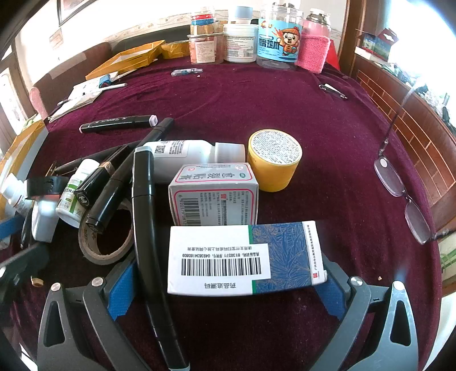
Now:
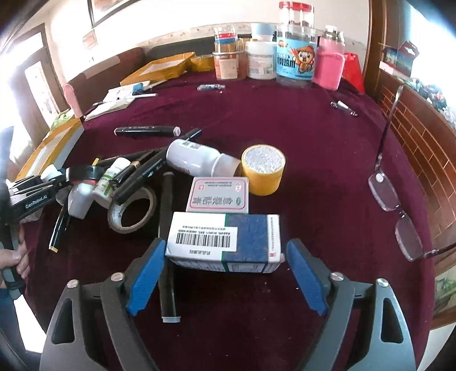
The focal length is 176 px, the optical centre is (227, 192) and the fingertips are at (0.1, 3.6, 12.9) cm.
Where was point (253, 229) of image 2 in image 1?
[289, 244]
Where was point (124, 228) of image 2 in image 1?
[102, 257]
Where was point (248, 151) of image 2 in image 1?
[255, 137]
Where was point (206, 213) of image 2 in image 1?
[218, 226]
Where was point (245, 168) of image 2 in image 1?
[256, 160]
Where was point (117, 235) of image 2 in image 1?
[96, 265]
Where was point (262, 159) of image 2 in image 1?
[274, 146]
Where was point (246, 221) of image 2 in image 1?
[278, 234]
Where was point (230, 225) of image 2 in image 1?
[257, 241]
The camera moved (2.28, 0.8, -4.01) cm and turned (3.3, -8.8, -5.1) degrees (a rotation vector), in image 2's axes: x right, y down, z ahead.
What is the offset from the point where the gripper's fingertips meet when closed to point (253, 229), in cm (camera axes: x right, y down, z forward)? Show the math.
Same point in image 1: (289, 244)
Lens distortion: small
With the camera's turn undone = (289, 244) rotated by (-3.3, 8.8, 5.1) degrees = (317, 266)
Parallax in x = 317 - 253 = 64 px
Pixels from centre = 317 - 227 = 90 px
Depth = (focal length * move right - pixels from centre * move ahead) / parallax = (176 * 2.28 - 90 * (-4.01)) / 64 = (401.28 - (-360.9)) / 64 = 762.18 / 64 = 11.9 cm
Right of the camera = (x - centre x) * depth / focal length = (253 - 227) * 11.9 / 176 = 1.8 cm
Down from the camera = (y - centre y) * depth / focal length = (229 - 192) * 11.9 / 176 = 2.5 cm
Offset = (right, down, depth) - fingertips = (1.8, 2.5, 11.9) - (0.1, 3.6, 12.9) = (1.7, -1.1, -1.0) cm
Is that point where the fingertips would close? maybe
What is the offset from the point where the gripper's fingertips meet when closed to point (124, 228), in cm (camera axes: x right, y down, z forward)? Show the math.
Same point in image 1: (102, 257)
Lens distortion: too large to triangulate
Depth by eye ≈ 13.7 cm
Right of the camera ≈ -9.4 cm
Down from the camera ≈ 3.3 cm
Offset = (right, down, depth) - fingertips = (-9.4, 3.3, 13.7) - (0.1, 3.6, 12.9) = (-9.5, -0.3, 0.8) cm
Is that point where the fingertips would close? no
